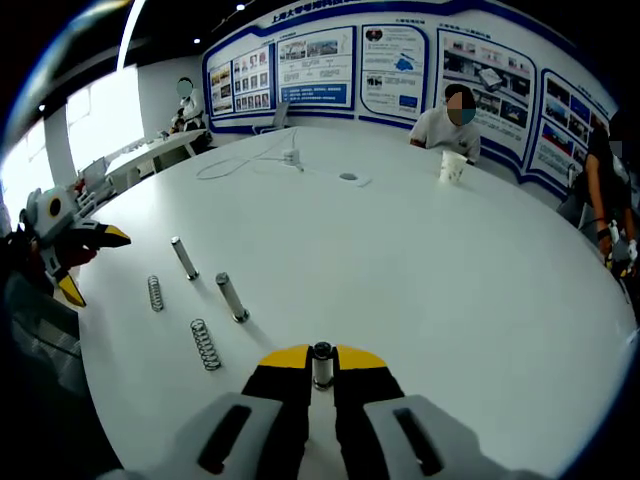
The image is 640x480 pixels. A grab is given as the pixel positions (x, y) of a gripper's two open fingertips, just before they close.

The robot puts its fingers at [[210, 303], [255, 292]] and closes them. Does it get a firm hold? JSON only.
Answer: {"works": true}

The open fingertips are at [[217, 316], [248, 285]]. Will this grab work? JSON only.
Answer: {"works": true}

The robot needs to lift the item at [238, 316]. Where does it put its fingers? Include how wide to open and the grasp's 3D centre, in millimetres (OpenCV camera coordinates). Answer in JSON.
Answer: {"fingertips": [[219, 313], [245, 287]], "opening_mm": 35, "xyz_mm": [-81, 47, 170]}

